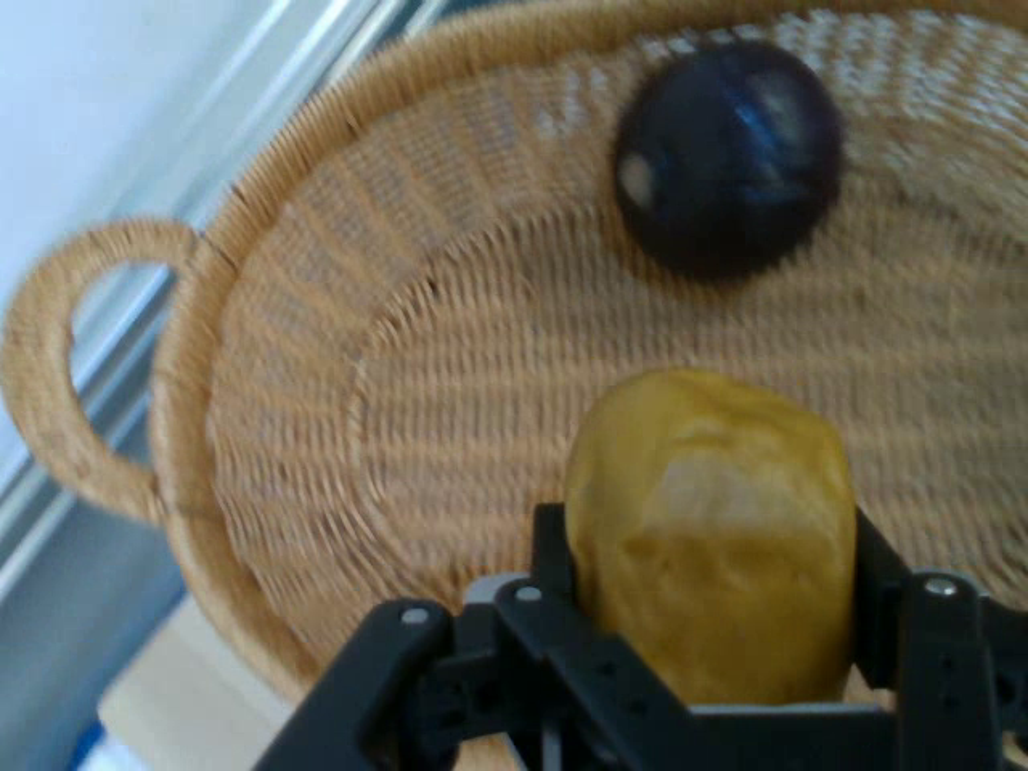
1. Which lies at a shorter distance from the camera: the wicker basket at pixel (322,403) or the dark purple onion at pixel (730,156)?
The dark purple onion.
2. will need to grip the dark purple onion at pixel (730,156), how wide is it
7.8 centimeters.
